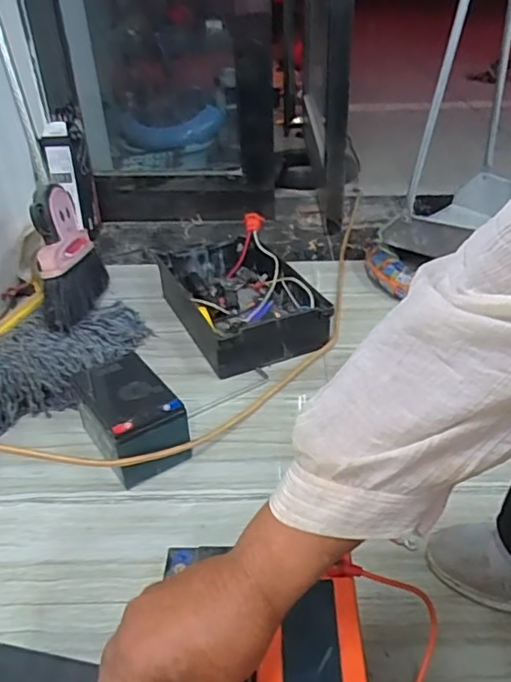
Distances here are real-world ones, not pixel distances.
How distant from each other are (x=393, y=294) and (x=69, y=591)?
80.0 cm

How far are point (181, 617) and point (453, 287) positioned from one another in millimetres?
234

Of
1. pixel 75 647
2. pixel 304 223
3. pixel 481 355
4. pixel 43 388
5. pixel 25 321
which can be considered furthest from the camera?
pixel 304 223

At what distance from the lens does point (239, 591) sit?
1.069 ft

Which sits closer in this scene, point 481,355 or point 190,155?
point 481,355

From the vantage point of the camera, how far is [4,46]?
0.95 metres

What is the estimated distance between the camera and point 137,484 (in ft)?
2.54

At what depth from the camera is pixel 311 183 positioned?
91.14 inches

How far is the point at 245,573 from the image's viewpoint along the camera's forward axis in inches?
12.96

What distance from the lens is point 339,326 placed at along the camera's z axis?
106.7 centimetres

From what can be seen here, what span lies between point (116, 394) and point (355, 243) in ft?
2.62

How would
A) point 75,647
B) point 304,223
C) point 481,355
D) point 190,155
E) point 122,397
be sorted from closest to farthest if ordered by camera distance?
1. point 481,355
2. point 75,647
3. point 122,397
4. point 304,223
5. point 190,155

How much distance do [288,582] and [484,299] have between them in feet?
0.61

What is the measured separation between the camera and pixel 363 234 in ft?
4.72

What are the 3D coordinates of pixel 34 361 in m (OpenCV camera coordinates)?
(-0.332, 0.032, 0.888)

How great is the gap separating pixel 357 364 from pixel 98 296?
0.92 meters

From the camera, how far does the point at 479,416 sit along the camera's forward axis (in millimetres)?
287

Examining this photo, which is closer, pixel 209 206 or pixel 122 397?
pixel 122 397

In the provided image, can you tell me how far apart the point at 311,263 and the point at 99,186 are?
58.5 cm

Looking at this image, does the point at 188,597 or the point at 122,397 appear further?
the point at 122,397

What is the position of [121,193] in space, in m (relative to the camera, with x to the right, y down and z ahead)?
(-0.351, -0.386, 1.554)

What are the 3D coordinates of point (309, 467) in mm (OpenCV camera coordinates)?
(30, 71, 325)

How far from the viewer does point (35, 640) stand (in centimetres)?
60.1
